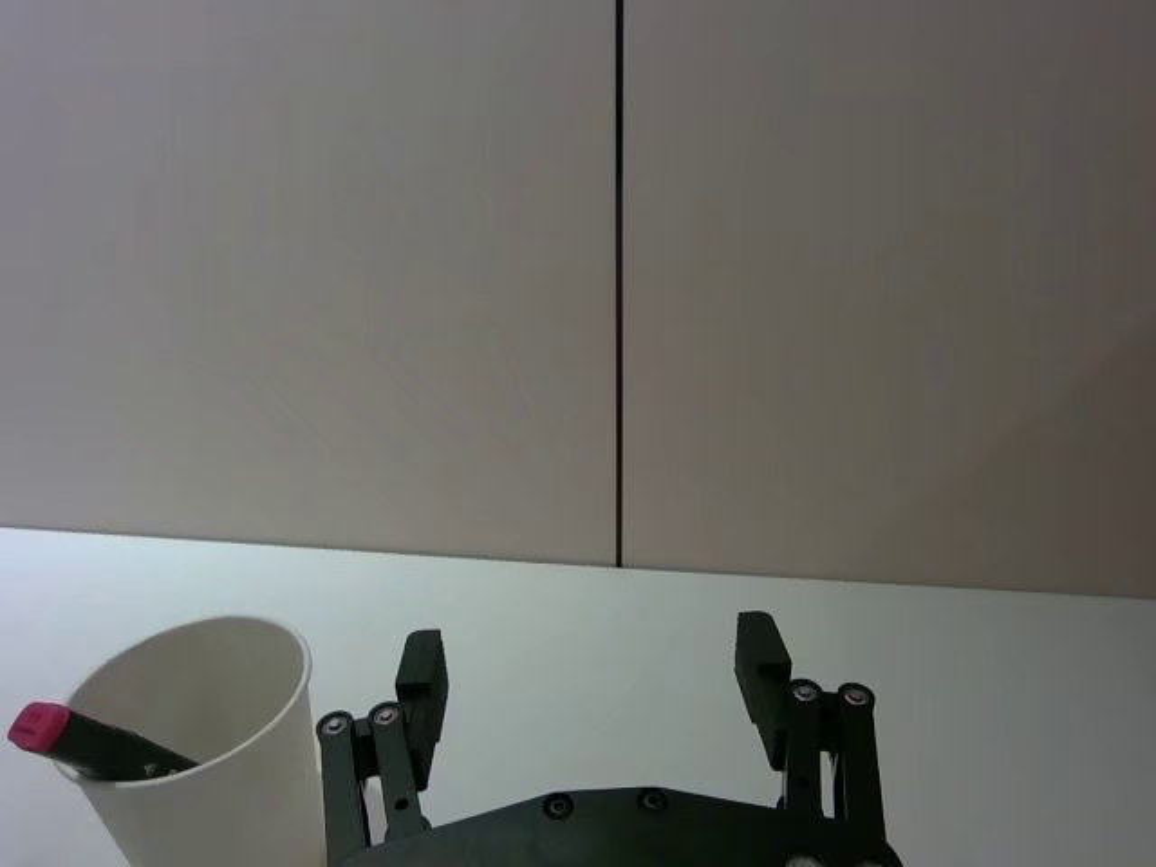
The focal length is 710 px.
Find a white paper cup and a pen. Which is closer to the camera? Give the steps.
White paper cup: at (214, 687), depth ≈ 31.4 cm
Pen: at (58, 732), depth ≈ 21.8 cm
Comparison: 21.8 < 31.4
Closer to the camera: pen
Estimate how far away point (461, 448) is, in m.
0.514
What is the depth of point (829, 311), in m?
0.432
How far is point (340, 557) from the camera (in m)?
0.558
